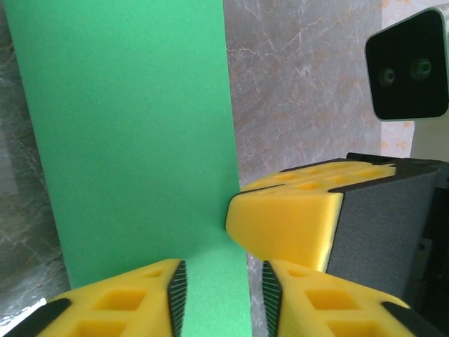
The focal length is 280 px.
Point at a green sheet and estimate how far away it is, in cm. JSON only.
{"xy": [127, 83], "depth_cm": 8.3}
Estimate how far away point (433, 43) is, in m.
0.108
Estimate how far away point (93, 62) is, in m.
0.078
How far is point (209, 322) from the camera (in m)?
0.108
